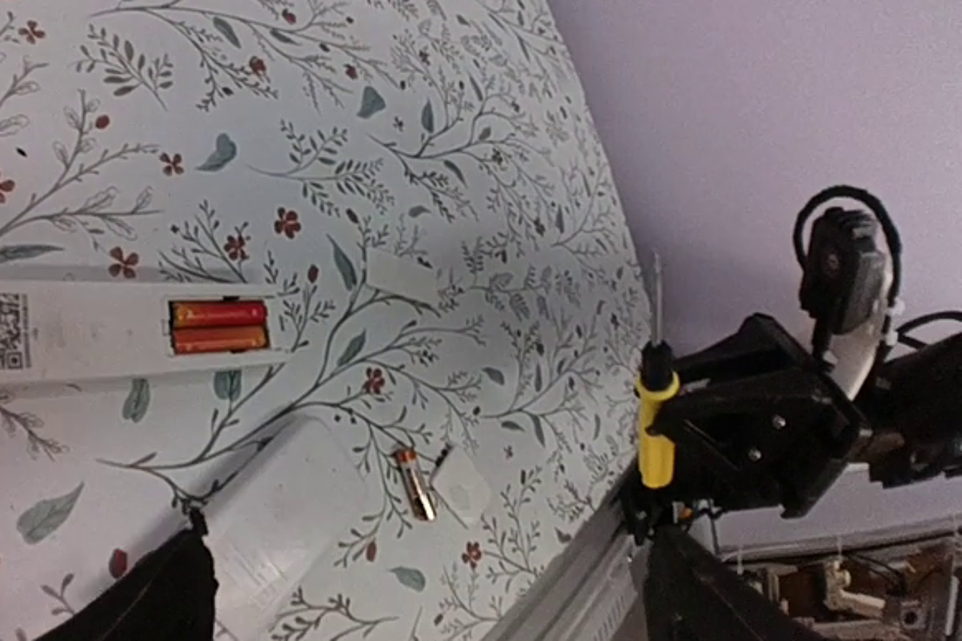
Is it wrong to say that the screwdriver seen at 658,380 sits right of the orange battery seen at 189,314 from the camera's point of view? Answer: no
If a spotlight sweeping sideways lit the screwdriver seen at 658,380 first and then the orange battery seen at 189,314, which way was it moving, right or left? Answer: left
